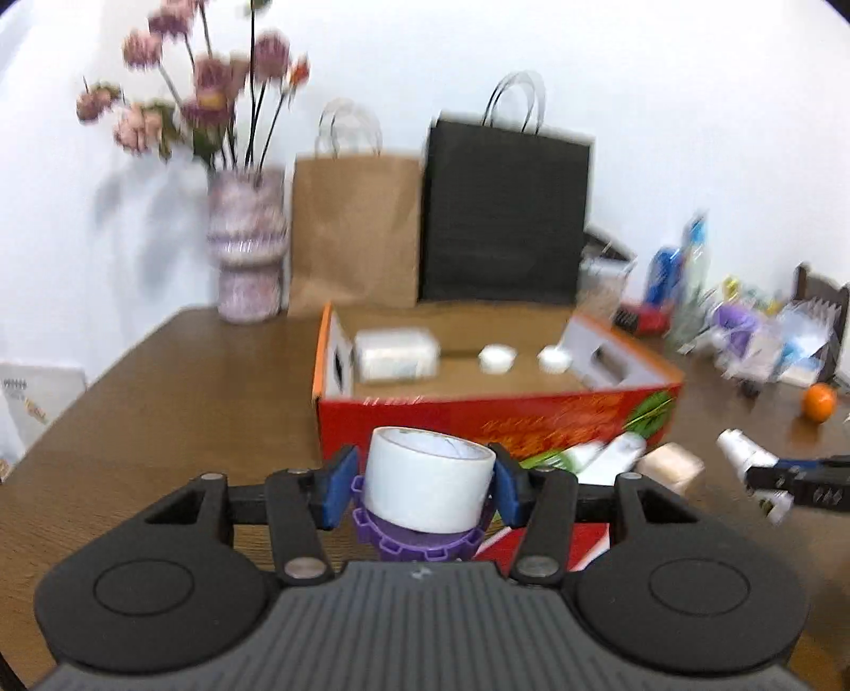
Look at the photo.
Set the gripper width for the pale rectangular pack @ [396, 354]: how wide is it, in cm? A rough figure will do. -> 9
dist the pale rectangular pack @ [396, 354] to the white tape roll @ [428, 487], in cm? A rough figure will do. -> 32
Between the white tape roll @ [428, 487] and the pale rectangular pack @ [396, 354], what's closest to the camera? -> white tape roll
